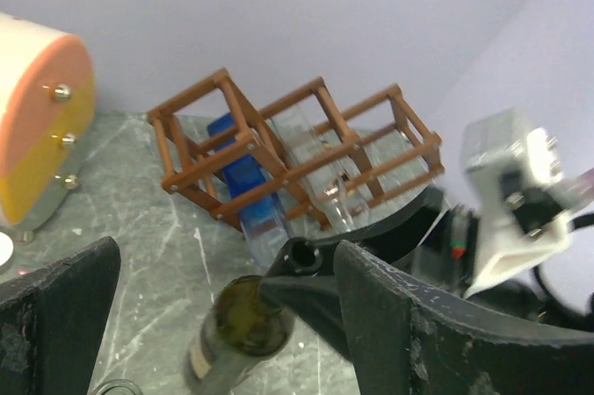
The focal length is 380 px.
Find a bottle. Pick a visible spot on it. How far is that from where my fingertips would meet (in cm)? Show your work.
Where the fingertips would meet: at (226, 244), depth ≈ 14.9 cm
Bottle: at (243, 335), depth ≈ 30.7 cm
Forward = object depth - fingertip depth = 30.7 - 14.9 = 15.8 cm
Right of the fingertips ≈ 0.8 cm
Down from the fingertips ≈ 9.3 cm
Straight-line distance = √(forward² + right² + down²) = √(15.8² + 0.8² + 9.3²) = 18.4 cm
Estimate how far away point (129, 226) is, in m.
0.580
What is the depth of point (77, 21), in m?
0.586
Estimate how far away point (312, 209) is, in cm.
60.3
